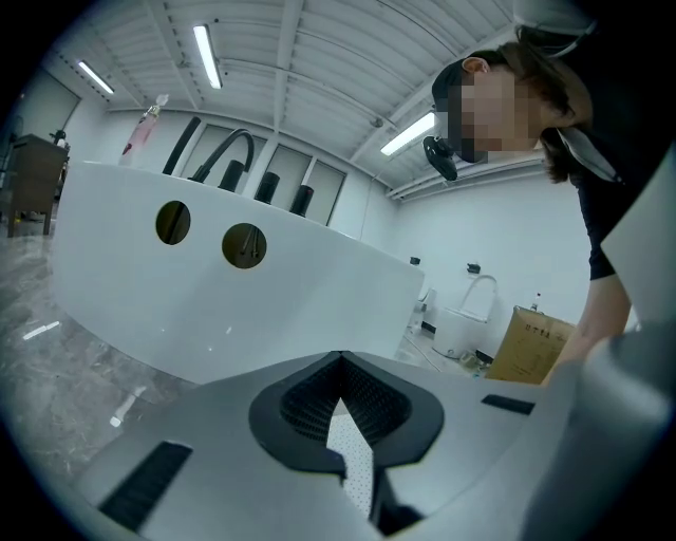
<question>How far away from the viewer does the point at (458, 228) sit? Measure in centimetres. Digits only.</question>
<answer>218.9</answer>
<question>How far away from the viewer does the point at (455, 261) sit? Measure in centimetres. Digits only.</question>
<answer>213.8</answer>
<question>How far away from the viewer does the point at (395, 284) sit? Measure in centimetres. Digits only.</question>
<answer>51.5</answer>
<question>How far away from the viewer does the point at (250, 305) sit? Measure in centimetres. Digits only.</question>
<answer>37.3</answer>
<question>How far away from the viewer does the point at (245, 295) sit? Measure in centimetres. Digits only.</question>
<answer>36.5</answer>
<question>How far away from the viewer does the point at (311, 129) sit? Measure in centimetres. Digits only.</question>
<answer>255.5</answer>
